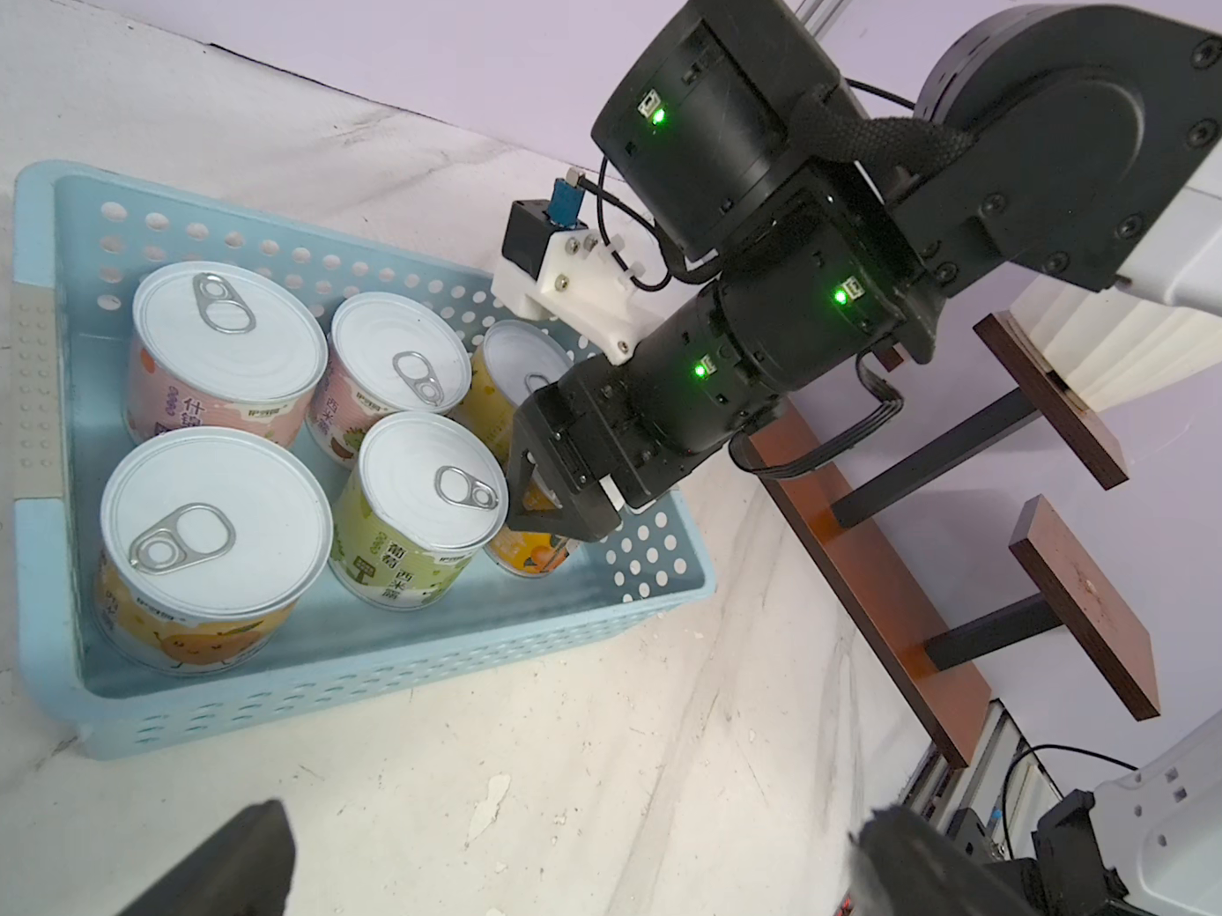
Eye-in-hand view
[INFO] viewer distance to the green-labelled tin (inches): 10.6
[INFO] the green-labelled tin breadth (inches): 2.6
[INFO] the green-labelled tin max extent (inches): 3.8
